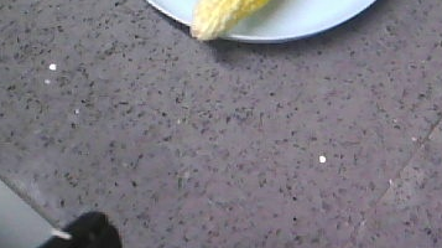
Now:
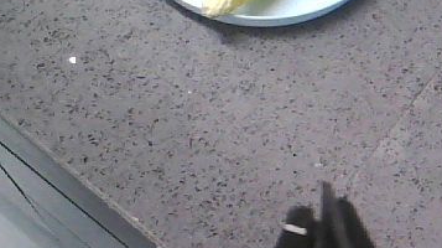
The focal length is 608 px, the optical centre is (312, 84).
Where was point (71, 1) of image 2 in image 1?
[44, 8]
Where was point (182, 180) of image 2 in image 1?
[169, 228]
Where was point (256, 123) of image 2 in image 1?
[253, 159]
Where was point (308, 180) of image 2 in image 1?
[309, 229]
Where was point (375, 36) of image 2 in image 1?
[390, 53]
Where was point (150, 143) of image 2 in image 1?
[134, 183]
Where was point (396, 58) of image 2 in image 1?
[412, 81]
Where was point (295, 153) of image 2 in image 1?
[295, 196]
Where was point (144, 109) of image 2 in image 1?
[127, 142]
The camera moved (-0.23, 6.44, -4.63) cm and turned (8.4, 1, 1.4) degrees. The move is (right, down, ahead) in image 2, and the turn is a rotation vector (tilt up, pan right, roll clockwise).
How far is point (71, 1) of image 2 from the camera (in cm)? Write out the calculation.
In image 1: (44, 8)
Lens distortion: small
Without the rotation = (44, 8) rotated by (-8.4, -1, -1.4) degrees = (32, 104)
Parallax in y = 104 - 1 = 103 px
Pixels from centre = 104 - 84 = 20 px
Depth = (focal length * move down - pixels from centre * move ahead) / parallax = (608 * 6.44 - 20 * (-4.63)) / 103 = (3915.52 - (-92.6)) / 103 = 4008.12 / 103 = 38.9 cm
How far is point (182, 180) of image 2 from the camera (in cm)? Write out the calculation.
In image 1: (169, 228)
Lens distortion: small
Without the rotation = (169, 228) rotated by (-8.4, -1, -1.4) degrees = (155, 331)
Parallax in y = 331 - 180 = 151 px
Pixels from centre = 331 - 84 = 247 px
Depth = (focal length * move down - pixels from centre * move ahead) / parallax = (608 * 6.44 - 247 * (-4.63)) / 151 = (3915.52 - (-1143.61)) / 151 = 5059.13 / 151 = 33.5 cm
